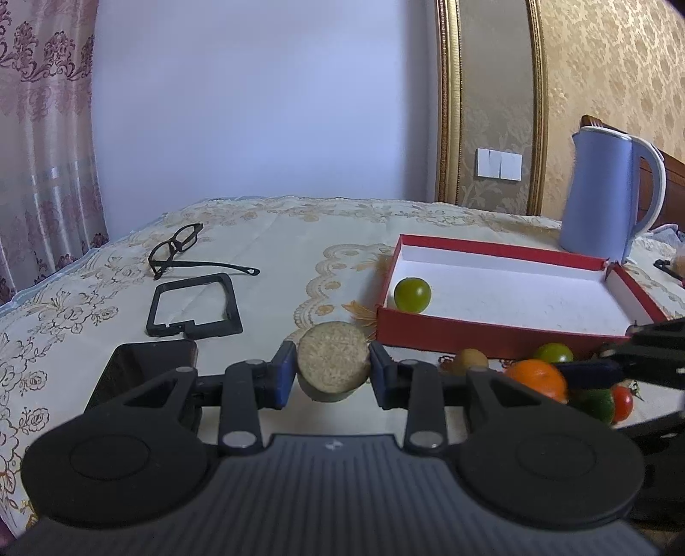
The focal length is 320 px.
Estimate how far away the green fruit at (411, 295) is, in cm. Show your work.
True size: about 3.6 cm
Edges: (392, 295), (431, 295)
Size in the image = 431 - 392 = 39 px
Depth = focal length * true size / size in the image = 320 * 3.6 / 39 = 29.5 cm
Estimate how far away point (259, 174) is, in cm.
98.7
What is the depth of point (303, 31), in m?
0.801
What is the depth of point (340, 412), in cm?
18.9
